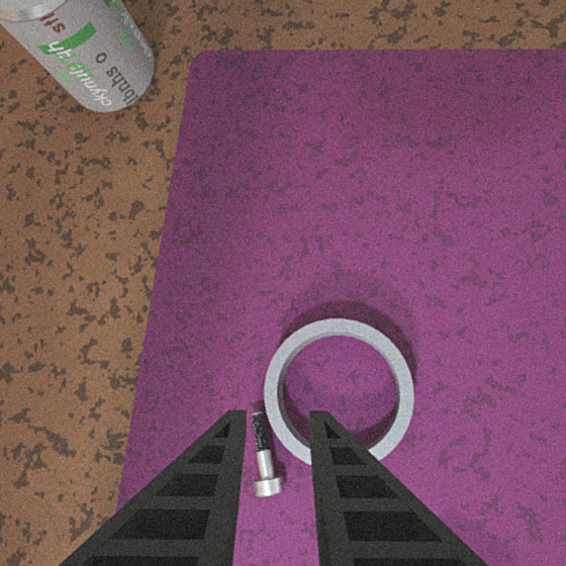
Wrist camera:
Looking at the spot at pixel (245,103) and the bolt at (265,461), what sits nearer the lens is the bolt at (265,461).
The spot at pixel (446,185) appears at a camera distance of 342 mm.
The distance between the lens and the can at (85,48) is 327 mm.
Measured point to point, the bolt at (265,461) and the can at (85,48) are 297 mm apart.
From the viewpoint of this photo, the spot at pixel (148,253) is 368 mm away.
The distance separating the spot at pixel (506,277) and the spot at pixel (135,287) is roughly 261 mm.
The spot at pixel (563,101) is at a depth of 341 mm.
